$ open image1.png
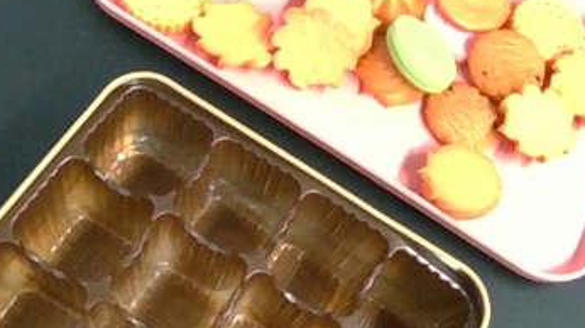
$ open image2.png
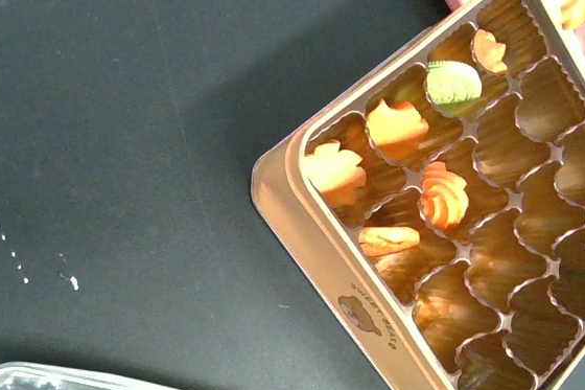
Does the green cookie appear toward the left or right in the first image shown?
right
